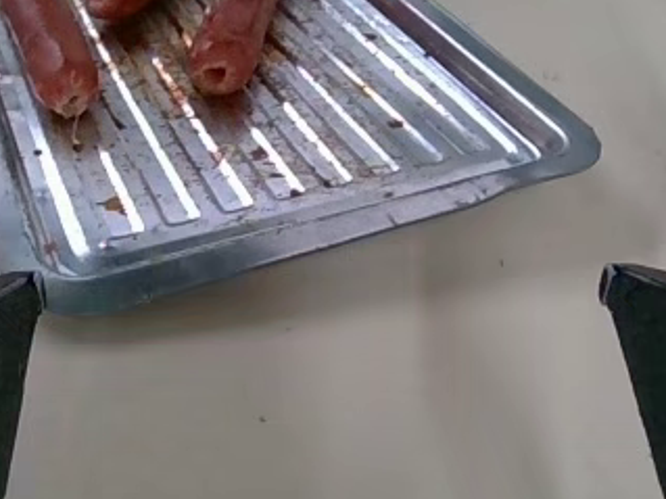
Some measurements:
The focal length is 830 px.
Between pixel (272, 452) and pixel (49, 236), which is at greater depth?
Answer: Pixel (49, 236)
How far from the camera would you say pixel (641, 335) is? Report lengths in inches. No need to be exact. Write numbers in words.
Answer: Four inches
Roughly how much farther back than pixel (170, 278) is pixel (151, 13)? Report lengths in inches. No need to be exact. Write numbers in words.
Answer: Four inches
How far is pixel (516, 452) from where the picture was taken? Report lengths in inches. No need to be exact. Write numbers in words.
Answer: Six inches
From the camera, how far is pixel (165, 422)? Report lengths in inches. No need to be exact. Write numbers in words.
Answer: Six inches
need distance pixel (49, 236) to pixel (516, 452)
Report lengths in inches. No need to be exact. Write numbers in words.
Answer: Four inches
